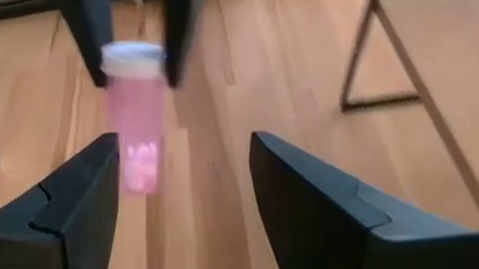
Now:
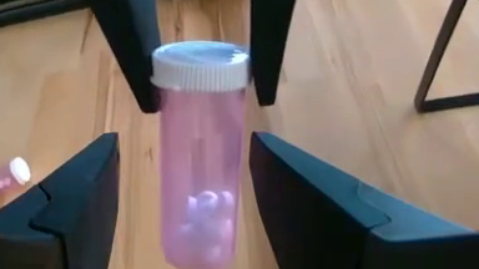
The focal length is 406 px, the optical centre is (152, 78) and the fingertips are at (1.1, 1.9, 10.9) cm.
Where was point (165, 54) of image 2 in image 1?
[114, 53]
